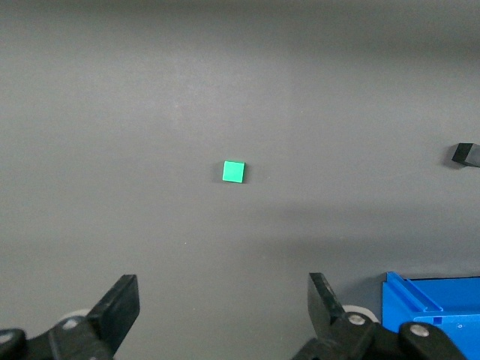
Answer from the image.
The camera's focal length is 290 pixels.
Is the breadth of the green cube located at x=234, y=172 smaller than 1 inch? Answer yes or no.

No.

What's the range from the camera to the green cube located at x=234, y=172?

21 inches.

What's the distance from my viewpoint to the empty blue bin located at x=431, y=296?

20 inches.

